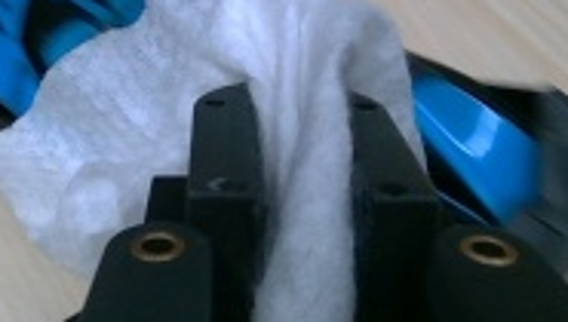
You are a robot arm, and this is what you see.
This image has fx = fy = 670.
Along the camera's viewing axis, the spot at pixel (566, 176) is 0.129 meters out.
Along the camera's viewing axis, the white wipe near (182, 75) is 0.109 meters out.
Along the camera's viewing axis, the spot at pixel (247, 188) is 0.076 meters out.
Along the camera's viewing axis, the spot at pixel (133, 240) is 0.069 meters out.
Along the camera's viewing axis, the spot at pixel (7, 53) is 0.133 meters out.
Along the camera's viewing axis, the spot at pixel (323, 253) is 0.080 meters out.
